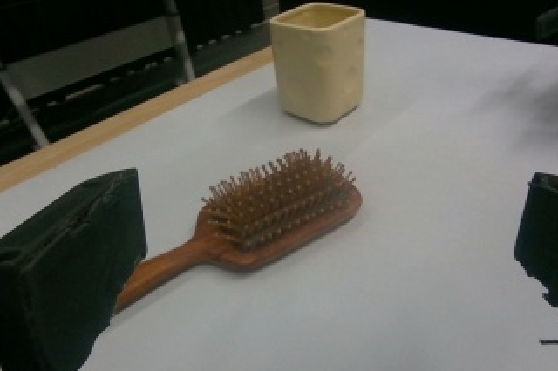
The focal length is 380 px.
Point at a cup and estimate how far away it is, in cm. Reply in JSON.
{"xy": [319, 61], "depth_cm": 38.4}
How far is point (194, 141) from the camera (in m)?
0.433
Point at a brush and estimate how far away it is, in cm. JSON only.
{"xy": [274, 211], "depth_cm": 29.1}
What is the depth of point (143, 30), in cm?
175.2
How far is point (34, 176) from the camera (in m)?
0.403
